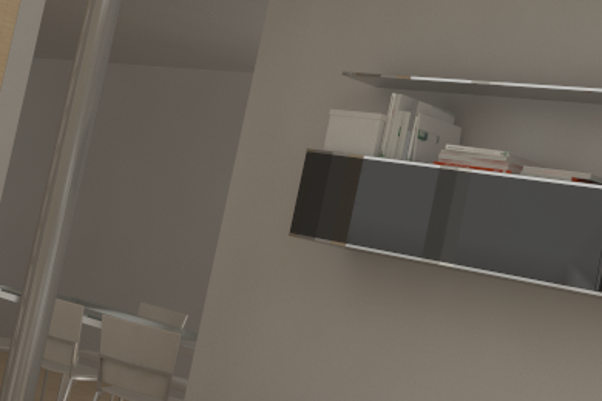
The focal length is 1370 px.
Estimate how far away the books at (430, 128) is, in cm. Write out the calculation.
Edge pixels: (436, 107), (419, 162)
Real size ~ 19.2 cm
Apparent size = sqrt((436 - 419)**2 + (162 - 107)**2) = 58 px
Depth = focal length * real size / apparent size = 1370 * 19.2 / 58 = 453.5 cm
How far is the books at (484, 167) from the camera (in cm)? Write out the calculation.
Edge pixels: (435, 162), (522, 169)
Real size ~ 27.7 cm
Apparent size = sqrt((522 - 435)**2 + (169 - 162)**2) = 87 px
Depth = focal length * real size / apparent size = 1370 * 27.7 / 87 = 436.2 cm
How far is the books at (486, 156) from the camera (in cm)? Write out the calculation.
Edge pixels: (440, 152), (524, 163)
Real size ~ 27.2 cm
Apparent size = sqrt((524 - 440)**2 + (163 - 152)**2) = 85 px
Depth = focal length * real size / apparent size = 1370 * 27.2 / 85 = 438.4 cm
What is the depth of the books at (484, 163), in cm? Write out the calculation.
Edge pixels: (437, 160), (523, 167)
Real size ~ 27.3 cm
Apparent size = sqrt((523 - 437)**2 + (167 - 160)**2) = 86 px
Depth = focal length * real size / apparent size = 1370 * 27.3 / 86 = 434.9 cm
